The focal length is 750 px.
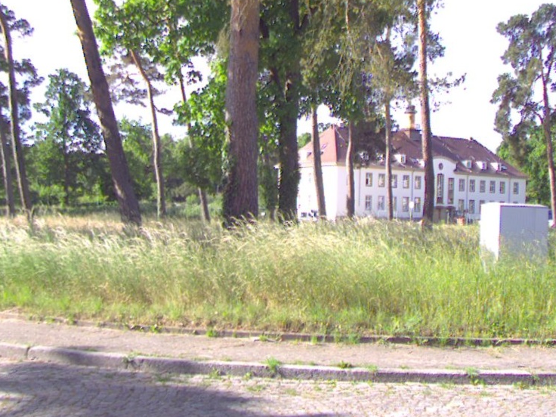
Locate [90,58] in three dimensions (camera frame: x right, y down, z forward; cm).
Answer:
(-450, -345, 1774)

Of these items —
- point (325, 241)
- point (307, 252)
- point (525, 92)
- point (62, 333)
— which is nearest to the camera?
point (62, 333)

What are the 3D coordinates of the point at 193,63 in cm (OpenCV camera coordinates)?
(-261, -427, 2285)

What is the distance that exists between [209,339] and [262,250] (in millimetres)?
1648

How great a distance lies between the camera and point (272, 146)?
944 inches

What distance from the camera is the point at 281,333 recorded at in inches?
345

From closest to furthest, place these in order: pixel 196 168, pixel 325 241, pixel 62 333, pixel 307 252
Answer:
pixel 62 333 < pixel 307 252 < pixel 325 241 < pixel 196 168

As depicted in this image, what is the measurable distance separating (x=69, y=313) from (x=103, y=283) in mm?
711

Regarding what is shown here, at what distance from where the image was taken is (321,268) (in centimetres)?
946

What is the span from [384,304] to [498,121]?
67.6 meters

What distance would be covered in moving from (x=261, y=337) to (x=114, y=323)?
1865 millimetres

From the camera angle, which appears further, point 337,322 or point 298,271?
point 298,271

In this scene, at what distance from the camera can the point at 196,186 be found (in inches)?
907

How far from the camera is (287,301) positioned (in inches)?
366

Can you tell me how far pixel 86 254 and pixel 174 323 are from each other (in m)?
2.22

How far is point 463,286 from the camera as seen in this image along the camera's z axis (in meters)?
9.67

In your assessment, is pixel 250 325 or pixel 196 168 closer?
pixel 250 325

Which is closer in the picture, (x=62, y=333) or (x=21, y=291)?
(x=62, y=333)

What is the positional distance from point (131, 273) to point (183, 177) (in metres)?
12.4

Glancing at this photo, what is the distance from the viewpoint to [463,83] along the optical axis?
41.4ft

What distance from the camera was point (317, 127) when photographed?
189 feet

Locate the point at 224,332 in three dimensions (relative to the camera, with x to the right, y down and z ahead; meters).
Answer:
(-0.63, 1.40, 8.82)

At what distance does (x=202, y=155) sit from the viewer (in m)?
21.7
